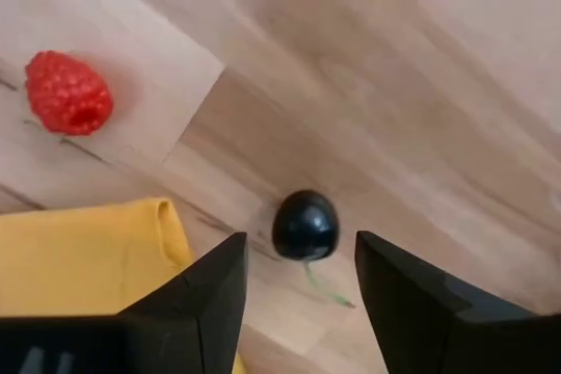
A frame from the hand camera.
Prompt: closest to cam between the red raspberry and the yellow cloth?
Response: red raspberry

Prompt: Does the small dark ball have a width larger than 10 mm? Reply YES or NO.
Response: YES.

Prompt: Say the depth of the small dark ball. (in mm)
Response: 121

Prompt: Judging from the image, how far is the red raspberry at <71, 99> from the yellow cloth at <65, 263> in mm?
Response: 64

